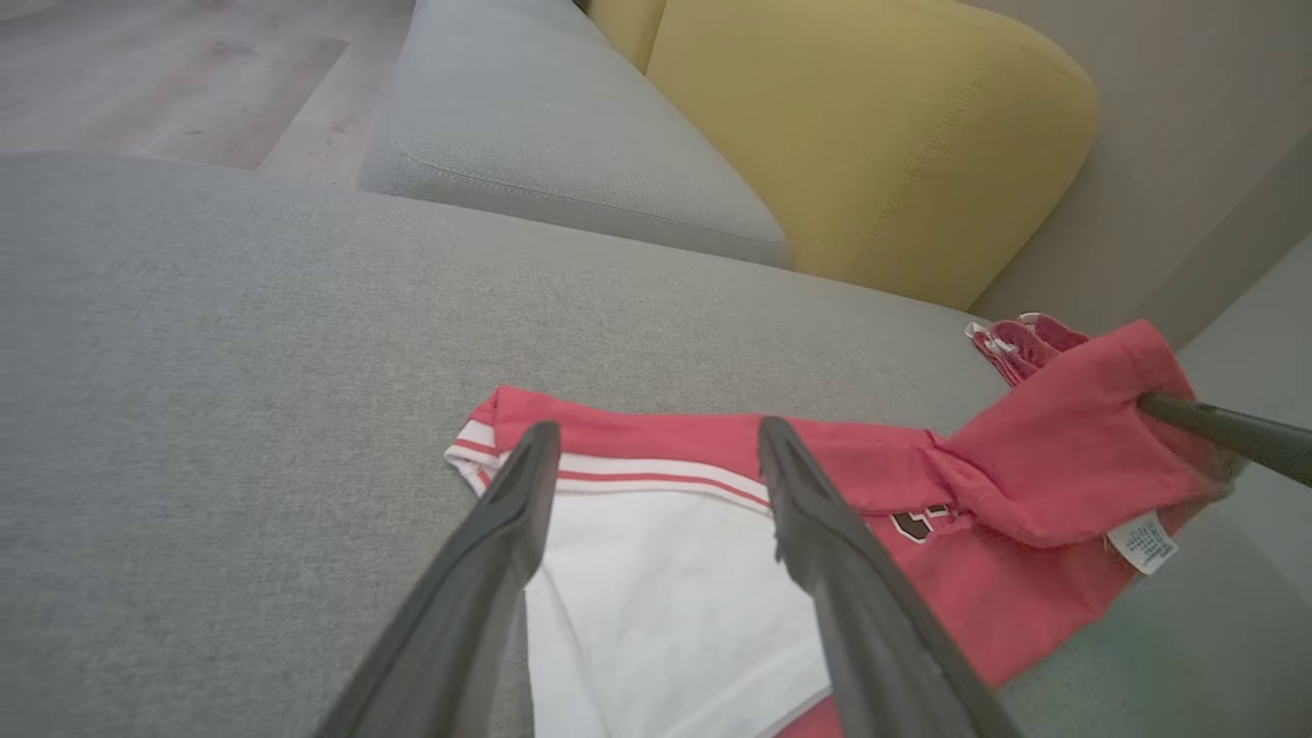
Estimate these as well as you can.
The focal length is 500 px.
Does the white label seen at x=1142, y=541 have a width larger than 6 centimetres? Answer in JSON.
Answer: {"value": false}
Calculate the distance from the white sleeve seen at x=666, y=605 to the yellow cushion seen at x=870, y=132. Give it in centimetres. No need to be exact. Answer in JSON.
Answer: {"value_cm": 71}
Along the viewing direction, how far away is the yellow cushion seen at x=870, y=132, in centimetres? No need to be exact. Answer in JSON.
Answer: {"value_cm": 67}
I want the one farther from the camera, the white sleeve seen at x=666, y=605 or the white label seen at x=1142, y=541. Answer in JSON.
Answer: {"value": "white label"}
